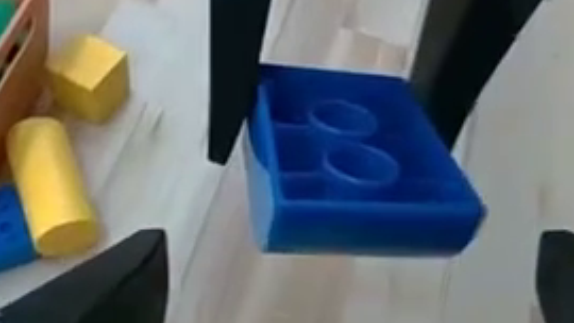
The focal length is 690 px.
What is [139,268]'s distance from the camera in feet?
0.297

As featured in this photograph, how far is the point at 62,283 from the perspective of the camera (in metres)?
0.086

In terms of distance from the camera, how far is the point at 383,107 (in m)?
0.133

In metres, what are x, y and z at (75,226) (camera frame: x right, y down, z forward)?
(-0.093, 0.029, 0.305)

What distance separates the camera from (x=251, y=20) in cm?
12.4

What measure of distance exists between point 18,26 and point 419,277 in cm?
21.9

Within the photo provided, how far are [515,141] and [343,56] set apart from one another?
0.366 feet

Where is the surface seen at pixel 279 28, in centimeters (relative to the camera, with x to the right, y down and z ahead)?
(-0.4, -8.1, 41.9)

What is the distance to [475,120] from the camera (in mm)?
398

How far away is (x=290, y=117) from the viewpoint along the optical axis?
0.415ft

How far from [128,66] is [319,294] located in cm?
16.8

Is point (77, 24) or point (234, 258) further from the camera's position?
point (77, 24)

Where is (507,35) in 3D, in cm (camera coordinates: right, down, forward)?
(4.1, -2.4, 12.7)

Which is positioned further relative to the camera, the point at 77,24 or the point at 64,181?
the point at 77,24

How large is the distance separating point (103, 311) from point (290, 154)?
47 millimetres

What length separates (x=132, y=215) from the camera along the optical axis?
0.336 meters

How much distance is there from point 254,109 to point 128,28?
11.57 inches

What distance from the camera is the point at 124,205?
1.113ft

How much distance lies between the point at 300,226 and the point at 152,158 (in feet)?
0.866

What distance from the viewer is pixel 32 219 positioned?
0.304 meters
